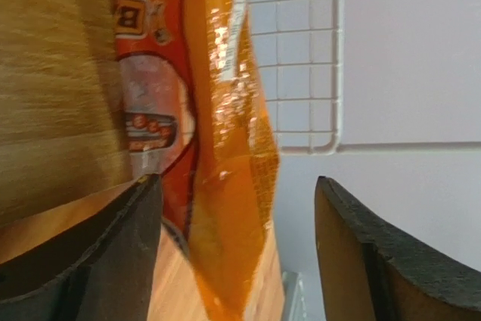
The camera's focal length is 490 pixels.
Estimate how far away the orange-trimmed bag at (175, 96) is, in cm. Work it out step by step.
Actual span: about 4.6 cm
Endpoints: (124, 107), (260, 79)
Span in pixels = sqrt((260 - 124)^2 + (107 - 79)^2) = 139 px
Distance = focal length * actual span / span in pixels = 490 * 4.6 / 139 = 16.2 cm
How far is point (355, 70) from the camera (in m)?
0.415
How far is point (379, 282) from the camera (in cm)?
8.1
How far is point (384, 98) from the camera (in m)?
0.422
